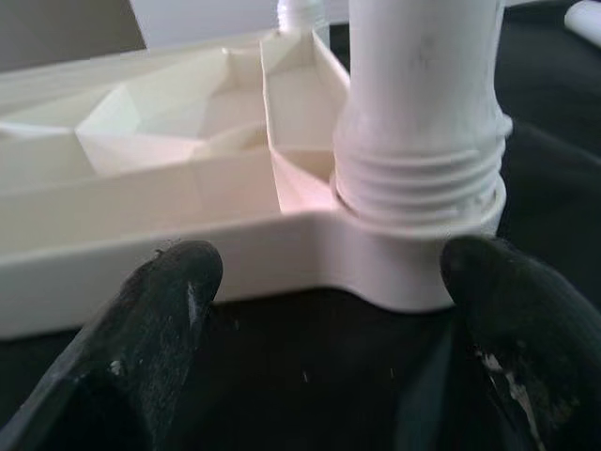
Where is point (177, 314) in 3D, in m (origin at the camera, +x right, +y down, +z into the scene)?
(-0.023, 0.018, 0.071)

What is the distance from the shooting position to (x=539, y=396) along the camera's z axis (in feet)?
0.205

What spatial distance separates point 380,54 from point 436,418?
9.1 cm

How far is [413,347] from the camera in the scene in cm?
11.5

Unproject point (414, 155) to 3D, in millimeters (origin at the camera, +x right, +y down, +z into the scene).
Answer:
(28, -16, 92)

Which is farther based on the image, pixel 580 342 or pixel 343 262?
pixel 343 262

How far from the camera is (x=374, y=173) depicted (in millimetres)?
98

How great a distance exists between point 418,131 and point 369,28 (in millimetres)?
26

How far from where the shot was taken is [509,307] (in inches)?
2.76

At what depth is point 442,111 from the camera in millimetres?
89

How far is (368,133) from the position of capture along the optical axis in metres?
0.097

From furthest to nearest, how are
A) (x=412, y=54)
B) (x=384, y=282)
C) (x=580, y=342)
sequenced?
(x=384, y=282) > (x=412, y=54) > (x=580, y=342)

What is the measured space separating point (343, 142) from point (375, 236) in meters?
0.028

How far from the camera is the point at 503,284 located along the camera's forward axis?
0.074 meters

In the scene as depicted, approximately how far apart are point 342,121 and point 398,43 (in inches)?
1.04

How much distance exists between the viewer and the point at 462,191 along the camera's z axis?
0.319ft

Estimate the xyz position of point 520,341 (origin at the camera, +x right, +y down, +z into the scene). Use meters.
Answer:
(0.038, 0.021, 0.066)

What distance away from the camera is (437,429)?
94 millimetres

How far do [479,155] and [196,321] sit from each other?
7.7cm

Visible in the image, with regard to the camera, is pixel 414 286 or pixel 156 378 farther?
pixel 414 286

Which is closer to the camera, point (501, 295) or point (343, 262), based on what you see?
point (501, 295)

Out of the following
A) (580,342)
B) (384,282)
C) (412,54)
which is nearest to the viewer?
(580,342)

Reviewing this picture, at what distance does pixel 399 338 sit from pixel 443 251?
40 millimetres
